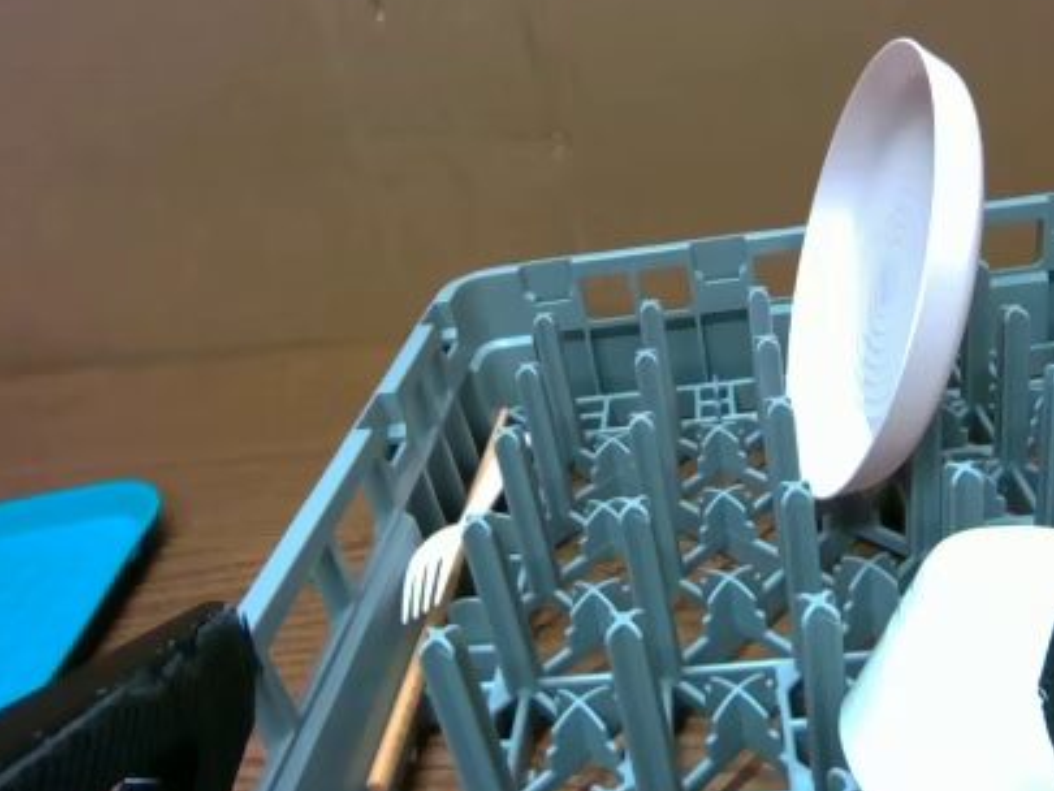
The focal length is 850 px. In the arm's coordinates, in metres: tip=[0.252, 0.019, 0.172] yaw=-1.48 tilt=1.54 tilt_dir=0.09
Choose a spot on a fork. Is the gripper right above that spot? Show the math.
Fork: at (433, 565)
Where the gripper would land: below the image
Error right in the image ≈ -0.102 m
Error up in the image ≈ 0.179 m
Image right, in the arm's axes = (cos(yaw), sin(yaw)) = (cos(-1.48), sin(-1.48)) = (0.091, -0.996)
Image up, in the arm's axes = (-sin(yaw), cos(yaw)) = (0.996, 0.091)
Move = error right × image right + error up × image up = -0.102 × (0.091, -0.996) + 0.179 × (0.996, 0.091) = (0.169, 0.118) m
Goal = tip + move = (0.252, 0.019) + (0.169, 0.118) = (0.421, 0.137) m
Length of the move = √(0.169² + 0.118²) = 0.206 m
Lined up (within 0.02 m)? 0.206 ≥ 0.02, so no
